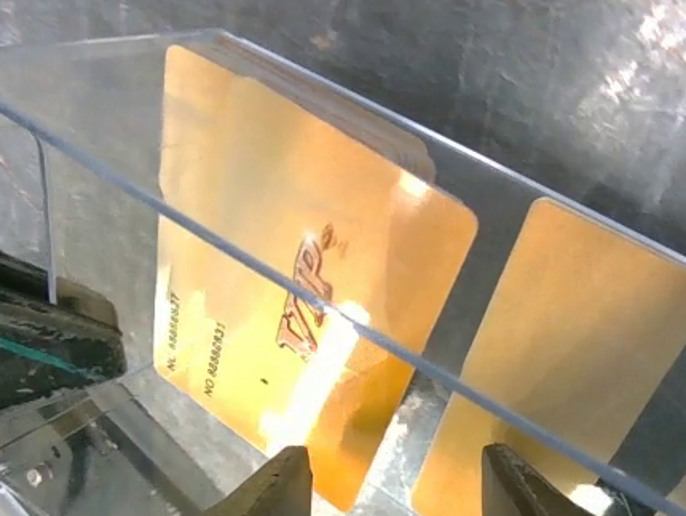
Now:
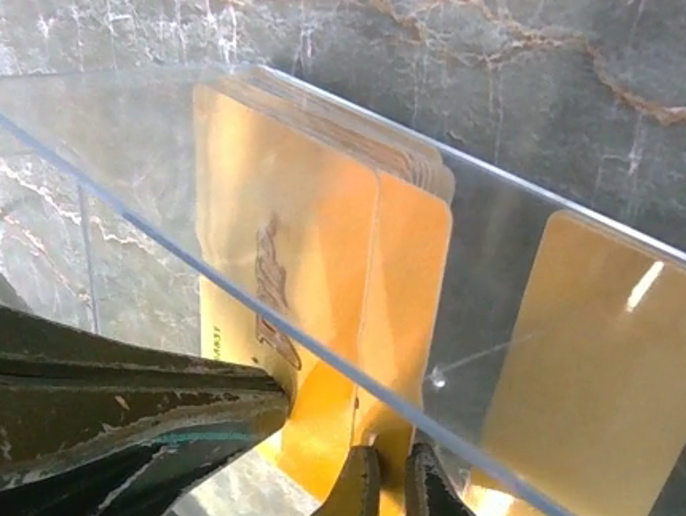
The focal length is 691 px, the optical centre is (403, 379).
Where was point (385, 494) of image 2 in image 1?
moved
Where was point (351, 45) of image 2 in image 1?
out of view
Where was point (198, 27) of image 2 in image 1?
out of view
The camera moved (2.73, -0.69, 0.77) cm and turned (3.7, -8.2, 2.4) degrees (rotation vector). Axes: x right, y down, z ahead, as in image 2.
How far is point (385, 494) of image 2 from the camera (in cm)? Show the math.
In image 1: it moved, so can't triangulate
Depth ≈ 11.1 cm
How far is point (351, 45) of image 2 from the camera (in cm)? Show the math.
In image 1: out of view, so can't triangulate
Depth ≈ 13.2 cm
